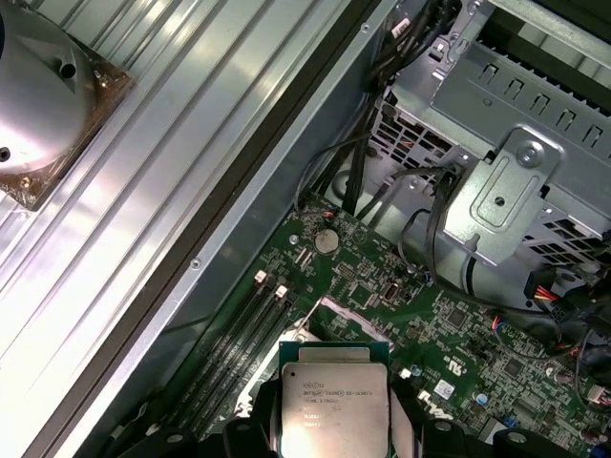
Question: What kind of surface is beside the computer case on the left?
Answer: It is a shiny, silver metal surface with long parallel grooves.

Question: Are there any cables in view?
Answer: Yes, several dark cables run along the metal chassis and over the circuit board.

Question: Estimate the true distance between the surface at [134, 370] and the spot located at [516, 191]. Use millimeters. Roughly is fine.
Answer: 237

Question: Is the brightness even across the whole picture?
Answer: No, the lower left is washed out by glare while parts of the case's interior are in dark shadow.

